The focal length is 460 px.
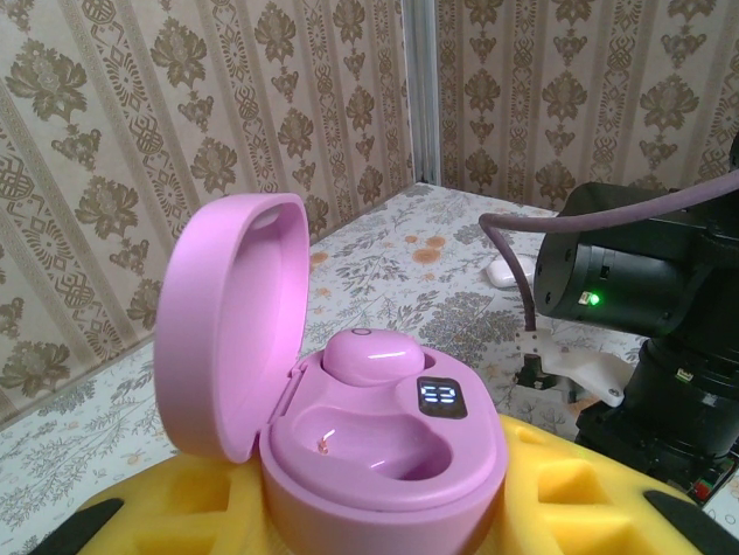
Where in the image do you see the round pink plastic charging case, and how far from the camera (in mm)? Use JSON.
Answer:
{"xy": [387, 464], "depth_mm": 71}

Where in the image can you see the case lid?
[229, 330]

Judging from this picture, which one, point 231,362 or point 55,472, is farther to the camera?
point 55,472

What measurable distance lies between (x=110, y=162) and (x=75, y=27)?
5.22 inches

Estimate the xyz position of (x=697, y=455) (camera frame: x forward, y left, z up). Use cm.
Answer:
(24.0, -17.6, -9.5)

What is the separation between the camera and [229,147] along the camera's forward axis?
0.606m

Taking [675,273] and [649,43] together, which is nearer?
[675,273]

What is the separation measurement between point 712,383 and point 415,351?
8.29 inches

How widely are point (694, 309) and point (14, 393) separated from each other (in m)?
0.631

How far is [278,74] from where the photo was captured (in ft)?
2.055

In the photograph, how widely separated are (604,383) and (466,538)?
0.854 ft

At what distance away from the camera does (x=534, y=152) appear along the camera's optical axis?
760 mm

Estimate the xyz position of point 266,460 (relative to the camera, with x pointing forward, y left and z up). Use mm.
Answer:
(64, 15, -26)

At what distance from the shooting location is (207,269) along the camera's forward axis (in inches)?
2.12

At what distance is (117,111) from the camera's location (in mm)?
494

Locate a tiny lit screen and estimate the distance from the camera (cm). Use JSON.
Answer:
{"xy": [439, 396], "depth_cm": 8.2}

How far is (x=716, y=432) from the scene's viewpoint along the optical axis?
0.232 metres

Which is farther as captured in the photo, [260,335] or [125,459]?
[125,459]

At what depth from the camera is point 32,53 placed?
42.8 centimetres

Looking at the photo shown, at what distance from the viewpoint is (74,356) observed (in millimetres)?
536
